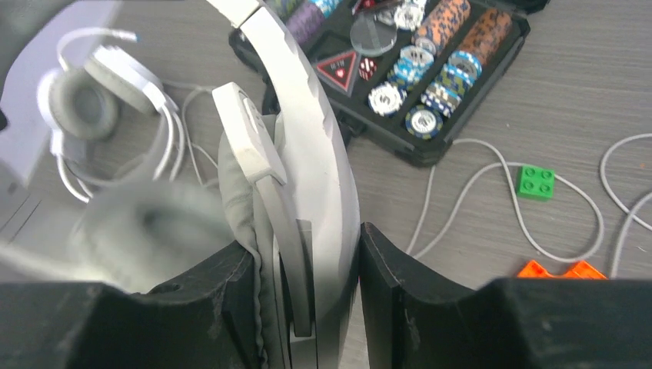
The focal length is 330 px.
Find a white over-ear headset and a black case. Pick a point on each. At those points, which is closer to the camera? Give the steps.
White over-ear headset: pixel (80, 92), depth ~ 46.1 cm
Black case: pixel (422, 153), depth ~ 36.0 cm
Comparison: 36.0 < 46.1
Closer: black case
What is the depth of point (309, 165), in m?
0.105
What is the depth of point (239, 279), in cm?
8.2
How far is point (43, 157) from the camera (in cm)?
53.7
